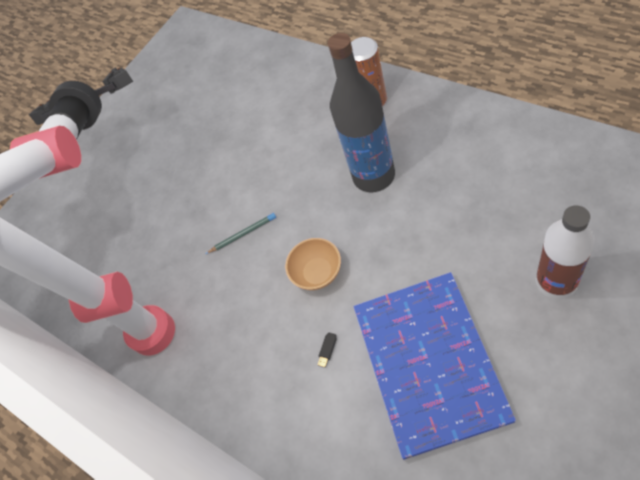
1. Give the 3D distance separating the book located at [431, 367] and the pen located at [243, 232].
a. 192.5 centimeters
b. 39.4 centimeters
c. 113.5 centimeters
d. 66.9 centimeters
b
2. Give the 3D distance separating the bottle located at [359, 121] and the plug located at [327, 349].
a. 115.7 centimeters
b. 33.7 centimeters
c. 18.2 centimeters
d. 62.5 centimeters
b
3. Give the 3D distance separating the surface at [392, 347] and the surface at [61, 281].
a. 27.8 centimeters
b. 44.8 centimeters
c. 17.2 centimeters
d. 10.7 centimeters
b
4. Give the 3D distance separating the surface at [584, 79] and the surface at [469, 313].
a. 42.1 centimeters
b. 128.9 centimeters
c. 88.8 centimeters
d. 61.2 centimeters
b
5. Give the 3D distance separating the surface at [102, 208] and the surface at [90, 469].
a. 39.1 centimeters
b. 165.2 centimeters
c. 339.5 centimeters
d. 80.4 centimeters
d
